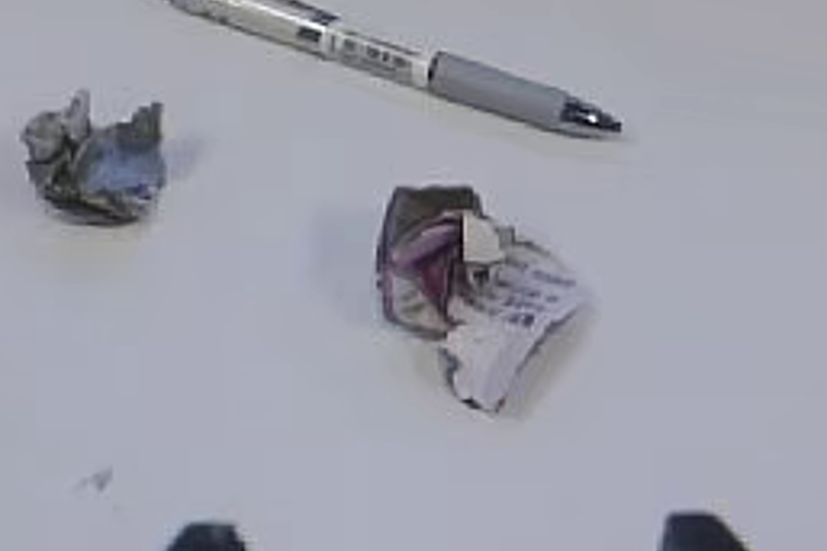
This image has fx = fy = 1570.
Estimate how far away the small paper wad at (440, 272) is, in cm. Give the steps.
Real size ≈ 4.7 cm
Edges: (385, 228), (535, 350)
Size in pixels = √((535 - 385)² + (350 - 228)²) = 193 px
Distance = focal length · real size / size in pixels = 1570 · 4.7 / 193 = 38.2 cm
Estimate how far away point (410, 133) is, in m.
0.44
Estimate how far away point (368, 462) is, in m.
0.38
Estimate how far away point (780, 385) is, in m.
0.39
